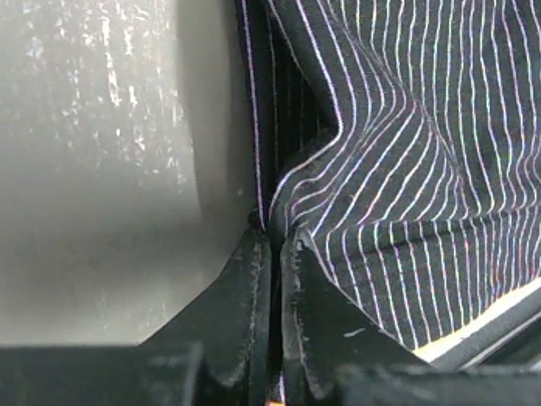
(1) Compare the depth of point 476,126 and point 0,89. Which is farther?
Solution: Probably point 476,126.
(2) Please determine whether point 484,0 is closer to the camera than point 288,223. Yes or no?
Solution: no
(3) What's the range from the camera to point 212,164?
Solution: Around 13.8 centimetres.
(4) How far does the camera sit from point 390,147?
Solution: That's 15.6 centimetres.
